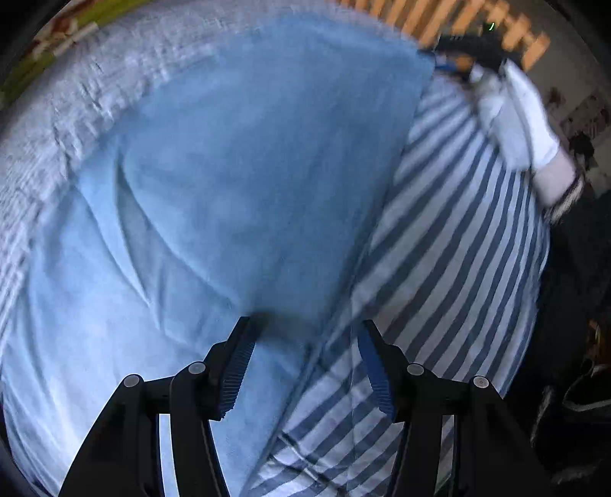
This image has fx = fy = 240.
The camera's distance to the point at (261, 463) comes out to 108mm.
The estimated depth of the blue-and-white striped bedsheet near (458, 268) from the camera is 157mm.
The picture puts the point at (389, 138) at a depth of 182mm.
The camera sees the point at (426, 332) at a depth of 141mm.
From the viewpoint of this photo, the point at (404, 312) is 143mm away.
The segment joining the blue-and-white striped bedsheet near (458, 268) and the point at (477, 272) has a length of 24mm.
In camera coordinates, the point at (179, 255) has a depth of 132mm.
